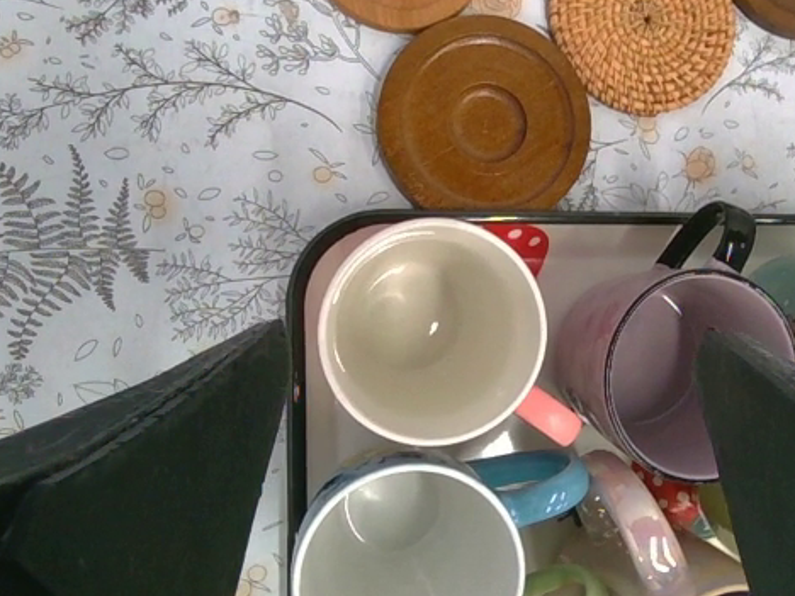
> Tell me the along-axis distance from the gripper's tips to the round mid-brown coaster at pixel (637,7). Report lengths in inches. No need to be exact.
Around 11 inches forward.
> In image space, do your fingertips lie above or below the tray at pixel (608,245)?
The fingertips appear below the tray at pixel (608,245) in the photo.
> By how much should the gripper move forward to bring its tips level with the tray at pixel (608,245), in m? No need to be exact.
About 0.17 meters, forward only.
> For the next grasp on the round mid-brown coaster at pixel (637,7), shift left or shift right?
I'm going with right.
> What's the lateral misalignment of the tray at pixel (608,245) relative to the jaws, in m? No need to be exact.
Looks like 0.06 meters to the right.
